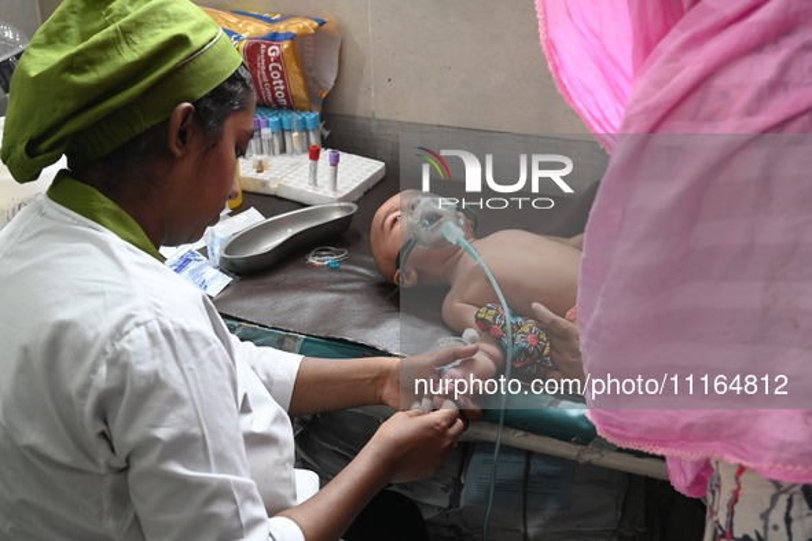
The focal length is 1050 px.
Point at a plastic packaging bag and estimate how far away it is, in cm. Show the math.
Pixel: (285, 55)
Edges: (204, 8), (331, 87)
Size in the image = √((331 - 204)² + (87 - 8)²) = 150 px
Actual size ≈ 25.7 cm
Distance from the camera = focal length × actual size / size in the image = 1050 × 25.7 / 150 = 179.9 cm
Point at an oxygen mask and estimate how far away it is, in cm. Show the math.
Pixel: (430, 224)
Edges: (401, 219), (463, 227)
Size in the image = √((463 - 401)² + (227 - 219)²) = 63 px
Actual size ≈ 8.2 cm
Distance from the camera = focal length × actual size / size in the image = 1050 × 8.2 / 63 = 136.7 cm
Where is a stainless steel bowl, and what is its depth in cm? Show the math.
Pixel: (285, 236)
Edges: (220, 261), (357, 208)
Size in the image = √((357 - 220)² + (261 - 208)²) = 147 px
Actual size ≈ 22.2 cm
Distance from the camera = focal length × actual size / size in the image = 1050 × 22.2 / 147 = 158.6 cm
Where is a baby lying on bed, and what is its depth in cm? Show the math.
Pixel: (477, 294)
Edges: (370, 231), (573, 319)
Size in the image = √((573 - 370)² + (319 - 231)²) = 221 px
Actual size ≈ 28.2 cm
Distance from the camera = focal length × actual size / size in the image = 1050 × 28.2 / 221 = 134.0 cm
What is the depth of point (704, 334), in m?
0.86
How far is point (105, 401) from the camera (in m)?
0.96
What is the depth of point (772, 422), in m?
0.85
